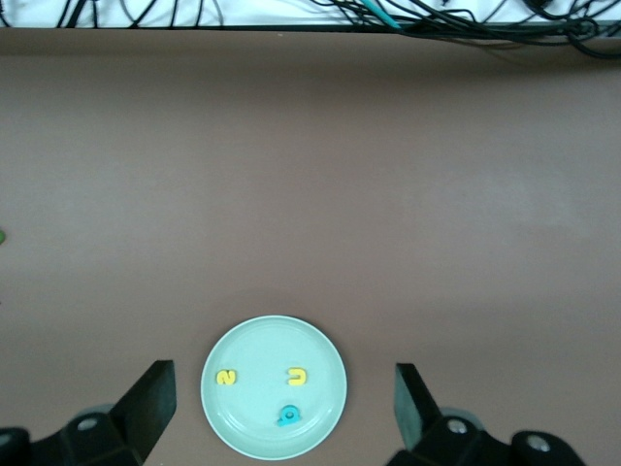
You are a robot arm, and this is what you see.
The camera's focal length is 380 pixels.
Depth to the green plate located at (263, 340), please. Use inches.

20.9 inches

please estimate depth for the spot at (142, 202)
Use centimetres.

53.3 centimetres

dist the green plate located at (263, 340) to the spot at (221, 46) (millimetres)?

429 millimetres

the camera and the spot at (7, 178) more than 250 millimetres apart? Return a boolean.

True

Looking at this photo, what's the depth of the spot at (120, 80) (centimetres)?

53.6 centimetres

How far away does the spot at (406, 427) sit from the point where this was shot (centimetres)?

12.9 centimetres

